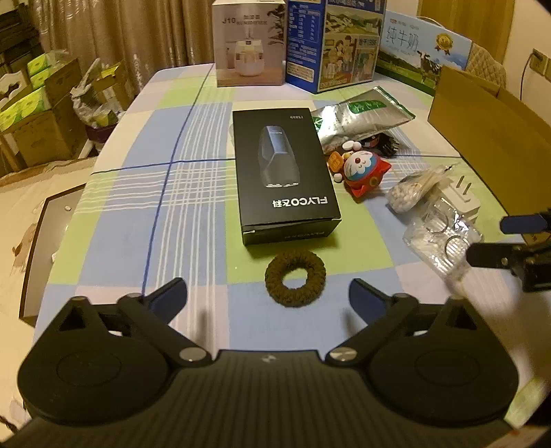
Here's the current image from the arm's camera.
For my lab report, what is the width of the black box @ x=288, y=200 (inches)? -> Maybe 3 inches.
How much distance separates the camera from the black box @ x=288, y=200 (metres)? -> I'd say 0.20 metres.
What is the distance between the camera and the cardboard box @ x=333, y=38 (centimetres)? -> The camera is 38 centimetres from the cardboard box @ x=333, y=38.
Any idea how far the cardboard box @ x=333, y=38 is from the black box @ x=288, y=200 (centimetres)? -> About 38 centimetres, straight-line.
